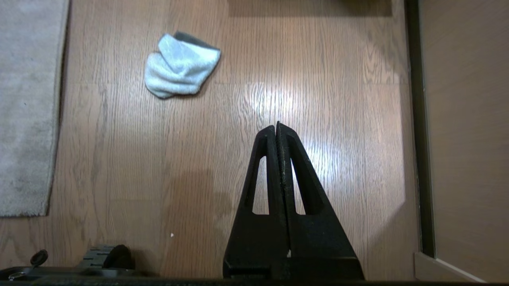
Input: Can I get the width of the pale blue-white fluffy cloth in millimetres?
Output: 149 millimeters
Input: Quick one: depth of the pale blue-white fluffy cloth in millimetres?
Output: 616 millimeters
